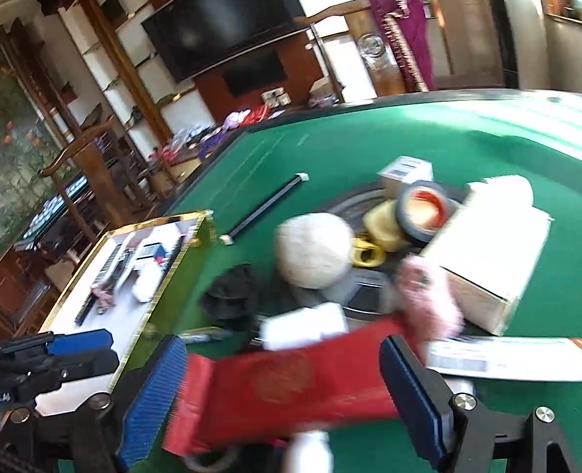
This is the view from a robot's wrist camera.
is the point at (241, 70) nearer to camera compared to the point at (460, 99)
No.
Along the viewing direction, how far away is the point at (267, 74)? Tell me briefly.
Roughly 7ft from the viewpoint.
How far away does the point at (195, 70) sit from the point where this was shot? Tell me briefly.
It's 7ft away.
Distance from the point at (368, 314) to the point at (181, 110)? Tell me briefly.
It comes to 9ft.
How far from the camera would you say the point at (181, 110) is? Tell me briefly.
8ft from the camera.
